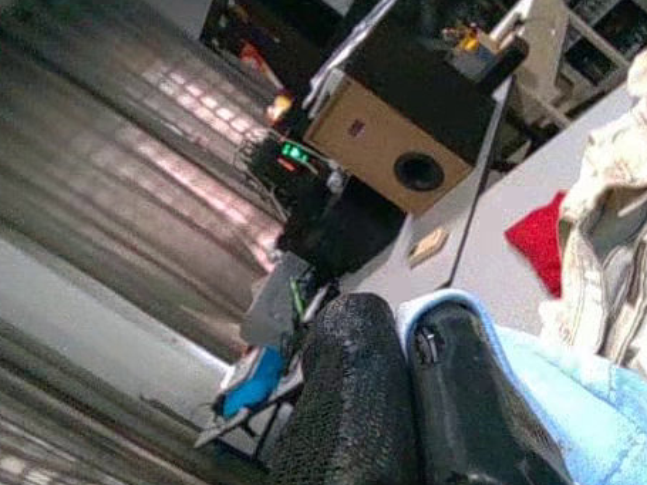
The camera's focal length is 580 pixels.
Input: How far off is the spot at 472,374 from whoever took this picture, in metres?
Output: I'd say 0.067 metres.
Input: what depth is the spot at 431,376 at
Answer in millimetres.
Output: Around 69 millimetres.
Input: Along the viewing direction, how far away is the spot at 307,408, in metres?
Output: About 0.069 metres.
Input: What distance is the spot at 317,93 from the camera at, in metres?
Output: I'd estimate 1.256 metres.
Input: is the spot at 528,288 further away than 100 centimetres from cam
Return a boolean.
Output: False
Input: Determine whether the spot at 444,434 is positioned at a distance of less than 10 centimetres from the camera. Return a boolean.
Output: True
